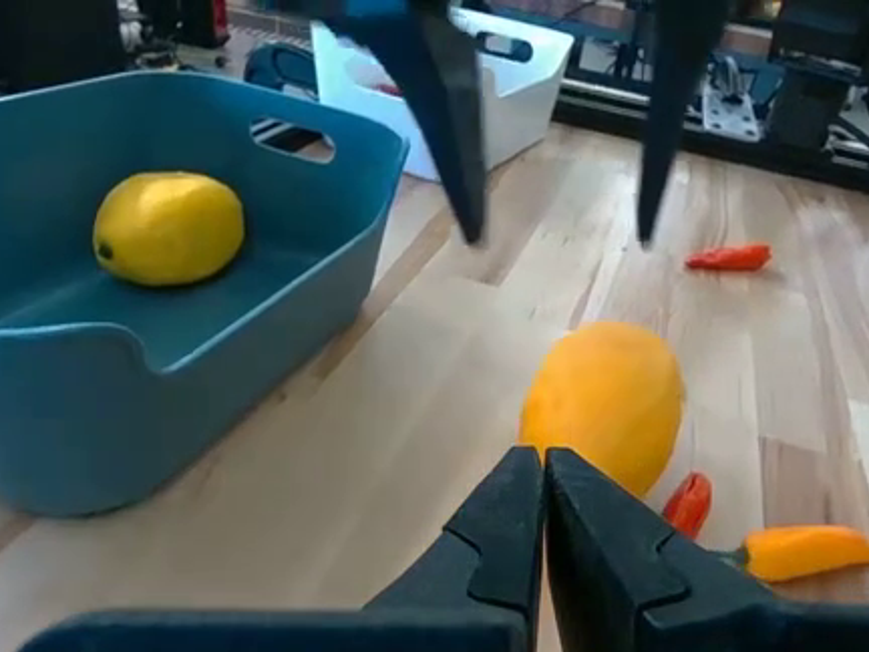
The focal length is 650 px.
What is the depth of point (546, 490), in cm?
8.9
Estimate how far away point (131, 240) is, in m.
0.272
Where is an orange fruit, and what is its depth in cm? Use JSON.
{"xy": [604, 401], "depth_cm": 20.4}
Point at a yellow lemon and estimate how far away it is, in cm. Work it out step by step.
Pixel: (174, 222)
Opposite edges: (168, 172), (168, 286)
Apparent size = 286 - 172 = 114 px
True size: about 5.0 cm
Depth = focal length * true size / apparent size = 650 * 5.0 / 114 = 28.5 cm
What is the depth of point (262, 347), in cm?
22.7
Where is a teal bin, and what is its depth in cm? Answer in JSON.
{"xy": [79, 381], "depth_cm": 15.7}
